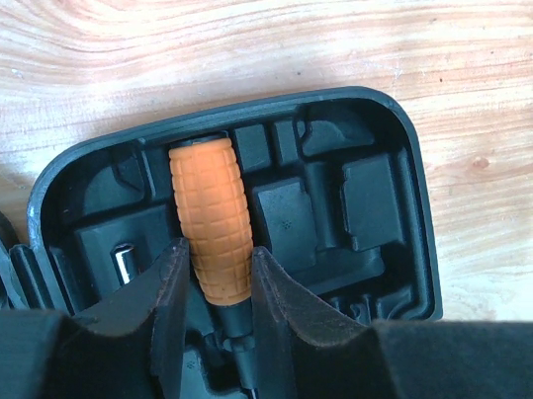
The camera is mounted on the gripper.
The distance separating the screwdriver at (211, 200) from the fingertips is 0.025 meters.
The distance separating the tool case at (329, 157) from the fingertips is 0.058 meters.
